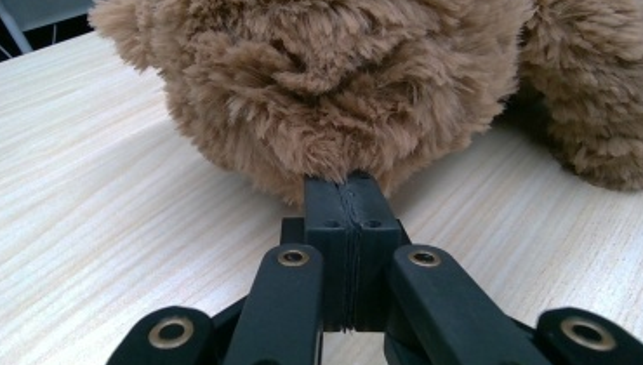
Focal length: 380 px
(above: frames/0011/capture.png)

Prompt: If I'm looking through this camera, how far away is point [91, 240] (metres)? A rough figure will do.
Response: Roughly 0.16 meters

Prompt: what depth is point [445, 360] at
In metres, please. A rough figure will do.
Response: Roughly 0.05 meters

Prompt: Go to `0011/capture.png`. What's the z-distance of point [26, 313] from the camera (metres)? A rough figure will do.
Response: Roughly 0.14 meters

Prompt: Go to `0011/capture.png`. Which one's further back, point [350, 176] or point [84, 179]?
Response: Point [84, 179]

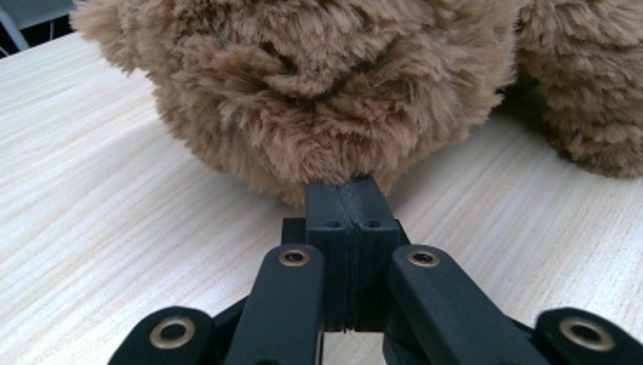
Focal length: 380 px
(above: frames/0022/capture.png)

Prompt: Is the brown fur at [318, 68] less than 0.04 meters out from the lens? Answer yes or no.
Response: No

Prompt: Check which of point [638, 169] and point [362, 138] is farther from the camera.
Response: Point [638, 169]

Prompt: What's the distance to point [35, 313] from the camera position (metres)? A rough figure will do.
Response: Roughly 0.14 meters

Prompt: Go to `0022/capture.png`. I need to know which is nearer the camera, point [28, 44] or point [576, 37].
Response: Point [576, 37]

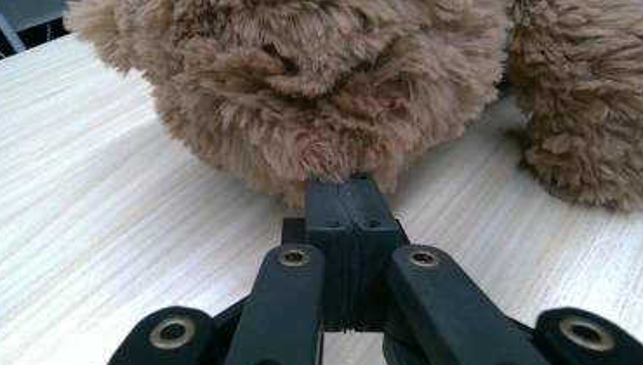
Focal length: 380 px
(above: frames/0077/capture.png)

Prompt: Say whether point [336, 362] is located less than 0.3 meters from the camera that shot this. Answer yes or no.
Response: Yes

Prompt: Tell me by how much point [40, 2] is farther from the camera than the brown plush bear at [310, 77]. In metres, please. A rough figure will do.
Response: Roughly 1.47 meters

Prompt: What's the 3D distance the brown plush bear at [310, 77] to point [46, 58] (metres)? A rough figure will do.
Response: Roughly 0.33 meters

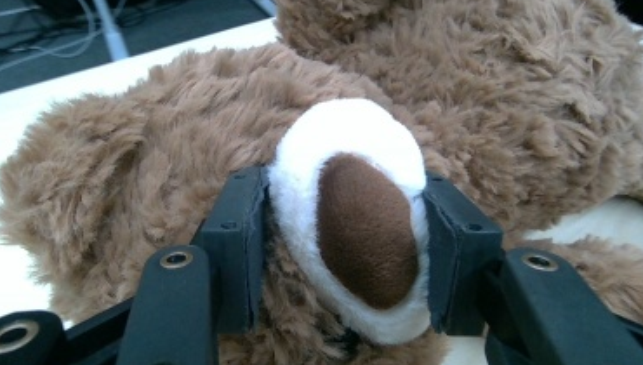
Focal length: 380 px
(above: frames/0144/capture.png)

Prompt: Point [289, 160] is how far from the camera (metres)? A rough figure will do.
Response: Roughly 0.10 meters

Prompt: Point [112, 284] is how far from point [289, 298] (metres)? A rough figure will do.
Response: Roughly 0.05 meters

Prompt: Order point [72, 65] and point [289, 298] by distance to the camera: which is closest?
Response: Point [289, 298]

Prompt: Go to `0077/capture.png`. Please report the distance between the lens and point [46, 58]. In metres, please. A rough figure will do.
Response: Roughly 0.31 meters

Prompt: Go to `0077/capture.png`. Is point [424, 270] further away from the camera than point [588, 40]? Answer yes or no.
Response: No

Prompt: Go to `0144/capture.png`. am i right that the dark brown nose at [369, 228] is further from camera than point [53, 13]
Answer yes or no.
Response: No

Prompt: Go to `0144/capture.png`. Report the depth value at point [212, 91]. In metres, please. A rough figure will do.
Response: Roughly 0.11 meters

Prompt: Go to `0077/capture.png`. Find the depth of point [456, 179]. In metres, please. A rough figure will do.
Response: Roughly 0.17 meters

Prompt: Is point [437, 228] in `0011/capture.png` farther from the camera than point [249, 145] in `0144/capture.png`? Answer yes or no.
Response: Yes

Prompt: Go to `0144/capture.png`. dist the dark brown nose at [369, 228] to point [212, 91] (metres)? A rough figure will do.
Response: Roughly 0.06 meters

